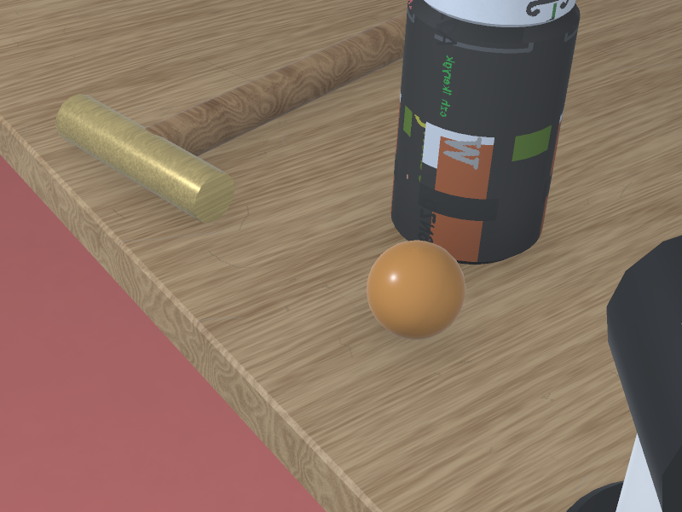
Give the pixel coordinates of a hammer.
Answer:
(220, 121)

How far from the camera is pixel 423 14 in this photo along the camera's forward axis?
0.490 metres

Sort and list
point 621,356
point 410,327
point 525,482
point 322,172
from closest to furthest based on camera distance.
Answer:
point 621,356 → point 525,482 → point 410,327 → point 322,172

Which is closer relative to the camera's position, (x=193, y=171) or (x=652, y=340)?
(x=652, y=340)

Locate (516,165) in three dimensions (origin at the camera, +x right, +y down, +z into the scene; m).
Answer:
(0.078, -0.041, 0.512)

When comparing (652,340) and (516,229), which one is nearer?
(652,340)

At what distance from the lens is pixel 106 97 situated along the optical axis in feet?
2.186

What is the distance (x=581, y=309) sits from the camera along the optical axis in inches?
20.66

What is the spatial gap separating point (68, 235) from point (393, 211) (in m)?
1.628

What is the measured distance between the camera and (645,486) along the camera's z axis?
331 millimetres

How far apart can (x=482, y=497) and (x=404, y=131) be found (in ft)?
0.585

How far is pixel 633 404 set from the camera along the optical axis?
319 mm

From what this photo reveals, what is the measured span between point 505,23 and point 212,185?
0.167 m

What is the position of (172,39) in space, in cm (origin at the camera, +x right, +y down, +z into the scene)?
(-10.7, -13.8, 73.1)

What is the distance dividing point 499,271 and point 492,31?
0.123 metres

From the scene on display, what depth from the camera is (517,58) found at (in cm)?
47.9

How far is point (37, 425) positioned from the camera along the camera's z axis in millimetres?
1709

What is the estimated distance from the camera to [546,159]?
0.524 meters
